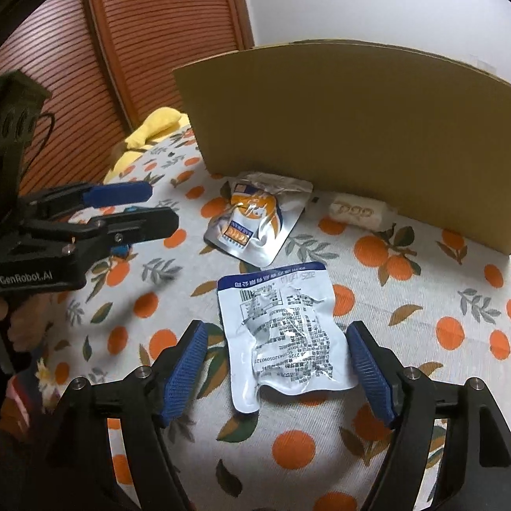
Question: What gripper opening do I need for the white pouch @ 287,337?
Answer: Roughly 5.7 cm.

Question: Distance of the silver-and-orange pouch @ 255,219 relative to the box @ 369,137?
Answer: Roughly 9.4 cm.

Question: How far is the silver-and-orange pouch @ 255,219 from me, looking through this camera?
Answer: Roughly 16.3 cm.

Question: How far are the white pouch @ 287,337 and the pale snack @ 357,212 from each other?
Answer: Roughly 9.8 cm.

